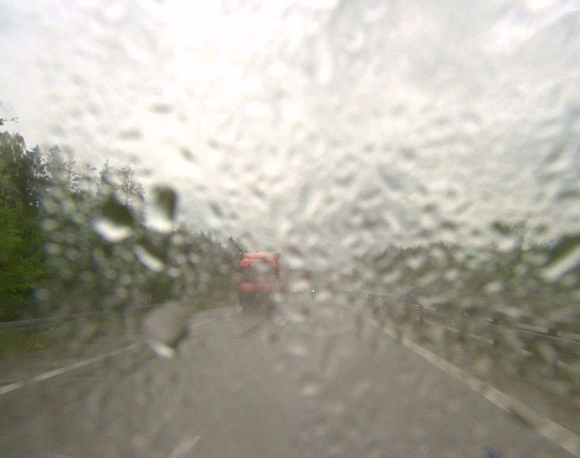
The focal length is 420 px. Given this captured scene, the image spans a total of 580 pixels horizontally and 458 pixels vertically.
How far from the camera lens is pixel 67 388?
276 inches

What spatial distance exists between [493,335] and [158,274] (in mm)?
25307

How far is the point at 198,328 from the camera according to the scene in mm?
16390

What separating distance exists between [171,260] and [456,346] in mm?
27658

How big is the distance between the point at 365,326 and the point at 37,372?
10.6 meters

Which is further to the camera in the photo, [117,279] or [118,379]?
[117,279]

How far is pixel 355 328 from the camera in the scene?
48.4 ft

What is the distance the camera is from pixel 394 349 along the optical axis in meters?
9.87

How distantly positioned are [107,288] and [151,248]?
6201mm

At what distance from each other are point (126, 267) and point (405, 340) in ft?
59.3

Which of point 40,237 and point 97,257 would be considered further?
point 97,257

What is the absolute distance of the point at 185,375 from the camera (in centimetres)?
770

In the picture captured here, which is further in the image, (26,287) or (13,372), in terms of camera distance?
(26,287)

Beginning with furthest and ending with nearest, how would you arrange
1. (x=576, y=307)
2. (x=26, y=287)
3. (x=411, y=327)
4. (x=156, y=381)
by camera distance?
(x=576, y=307)
(x=26, y=287)
(x=411, y=327)
(x=156, y=381)

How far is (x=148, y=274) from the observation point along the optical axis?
28498 millimetres

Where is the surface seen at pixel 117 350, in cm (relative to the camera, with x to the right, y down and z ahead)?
(-470, 339, 1134)

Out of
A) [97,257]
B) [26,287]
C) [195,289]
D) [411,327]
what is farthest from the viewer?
[195,289]

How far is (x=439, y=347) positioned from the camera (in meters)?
9.99

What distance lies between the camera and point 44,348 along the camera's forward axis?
12.1 metres

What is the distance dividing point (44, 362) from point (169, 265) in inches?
972

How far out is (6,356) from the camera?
11.4 metres

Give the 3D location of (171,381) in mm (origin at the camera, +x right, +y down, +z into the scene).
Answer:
(-2104, 2751, 7248)

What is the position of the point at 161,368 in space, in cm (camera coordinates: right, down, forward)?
(-264, 291, 840)
